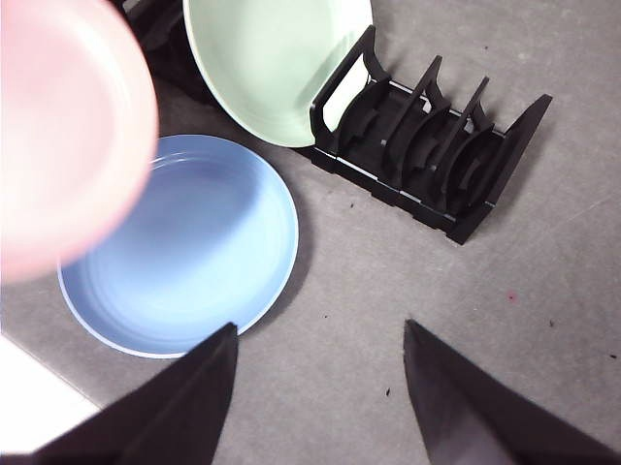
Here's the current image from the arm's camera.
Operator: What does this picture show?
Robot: It shows coloured plates and a black dish rack on a grey surface, seen from above your gripper.
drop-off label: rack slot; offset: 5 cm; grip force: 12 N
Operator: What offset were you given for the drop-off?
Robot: The offset is 5 cm.
Operator: I'd like the distance from the camera to the green plate at x=273, y=63.
Robot: 38.8 cm
Operator: Need depth of the pink plate at x=63, y=136 from the camera.
Robot: 27.9 cm
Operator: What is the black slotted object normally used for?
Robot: Holding dishes upright to dry.
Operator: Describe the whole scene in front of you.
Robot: A blue plate lies on a grey, speckled surface, with a pale green plate leaning near a black slotted rack. A blurry pink plate is close to the camera at the left. Two dark gripper fingers reach in from the bottom edge.
Operator: How far into the scene is the spot at pixel x=95, y=168, counting from the camera?
Robot: 28.4 cm
